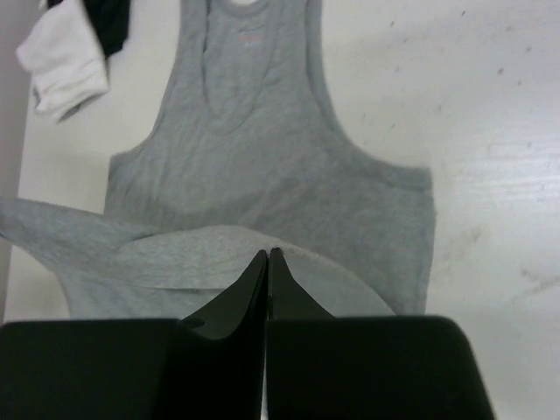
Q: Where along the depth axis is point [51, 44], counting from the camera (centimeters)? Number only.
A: 50.0
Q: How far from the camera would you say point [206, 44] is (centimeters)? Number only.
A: 39.8
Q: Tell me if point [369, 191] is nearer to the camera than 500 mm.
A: Yes
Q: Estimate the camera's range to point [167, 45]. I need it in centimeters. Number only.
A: 43.8
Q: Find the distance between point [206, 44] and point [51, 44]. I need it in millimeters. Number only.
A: 277
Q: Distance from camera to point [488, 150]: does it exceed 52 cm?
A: No
